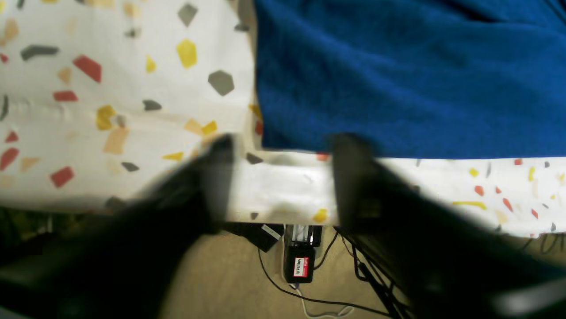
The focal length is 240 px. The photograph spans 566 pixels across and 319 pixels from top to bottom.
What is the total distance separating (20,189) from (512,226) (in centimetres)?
29.4

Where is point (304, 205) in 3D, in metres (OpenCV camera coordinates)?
(0.010, 0.026, 0.143)

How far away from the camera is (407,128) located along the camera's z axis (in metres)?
0.160

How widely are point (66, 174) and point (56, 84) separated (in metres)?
0.047

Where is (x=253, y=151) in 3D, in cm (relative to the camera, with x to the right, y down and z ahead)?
(-2.0, -0.6, 14.3)

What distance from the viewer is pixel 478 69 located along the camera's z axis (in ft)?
0.548

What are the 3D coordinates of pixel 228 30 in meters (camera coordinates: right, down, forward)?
(-0.033, -0.075, 0.136)

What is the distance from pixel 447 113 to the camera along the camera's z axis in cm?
16.5

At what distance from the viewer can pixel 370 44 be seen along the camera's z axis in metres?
0.151

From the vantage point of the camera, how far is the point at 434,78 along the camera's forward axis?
16.1 centimetres

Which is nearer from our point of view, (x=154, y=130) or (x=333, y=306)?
(x=154, y=130)

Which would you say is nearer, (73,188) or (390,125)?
(73,188)

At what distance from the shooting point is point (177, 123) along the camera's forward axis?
0.438 ft

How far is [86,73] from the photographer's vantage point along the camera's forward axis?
0.122 m

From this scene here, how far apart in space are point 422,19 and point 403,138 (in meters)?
0.077

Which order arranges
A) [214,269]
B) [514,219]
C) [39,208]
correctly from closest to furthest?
1. [39,208]
2. [514,219]
3. [214,269]

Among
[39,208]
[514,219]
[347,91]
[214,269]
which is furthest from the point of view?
[214,269]

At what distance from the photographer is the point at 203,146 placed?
136mm

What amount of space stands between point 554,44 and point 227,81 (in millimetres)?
237

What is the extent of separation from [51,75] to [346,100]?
0.516 feet

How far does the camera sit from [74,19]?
11.9 cm

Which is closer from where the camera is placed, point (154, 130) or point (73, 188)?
point (73, 188)

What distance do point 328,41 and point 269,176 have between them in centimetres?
8.6
